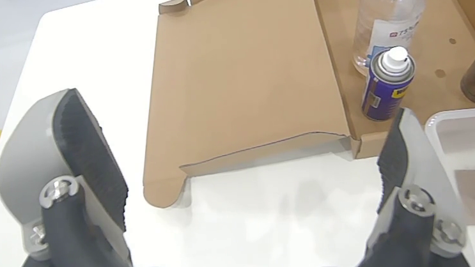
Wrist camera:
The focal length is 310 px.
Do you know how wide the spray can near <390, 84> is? Around 3.9 centimetres, I'd say.
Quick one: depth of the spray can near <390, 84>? 30.8 centimetres.
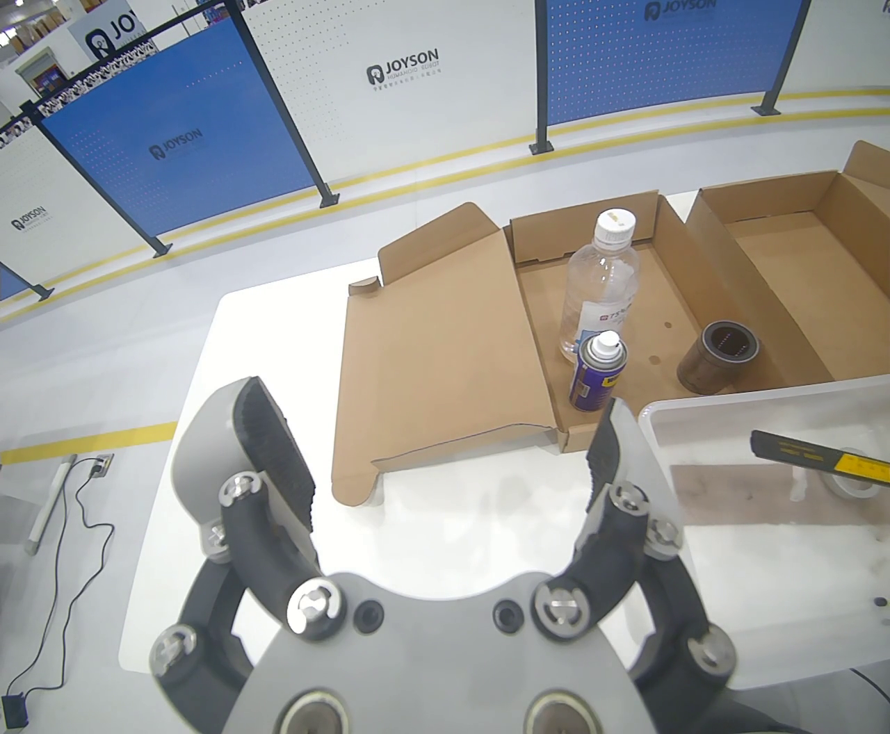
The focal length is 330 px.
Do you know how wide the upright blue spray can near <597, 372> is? Around 4.0 centimetres, I'd say.
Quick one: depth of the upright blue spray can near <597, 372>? 31.0 centimetres.
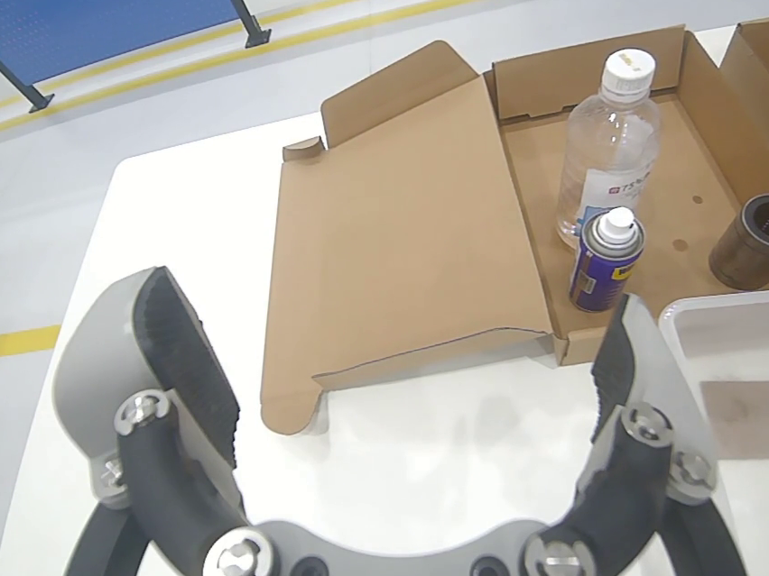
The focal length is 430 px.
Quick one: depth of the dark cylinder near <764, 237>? 30.9 centimetres.
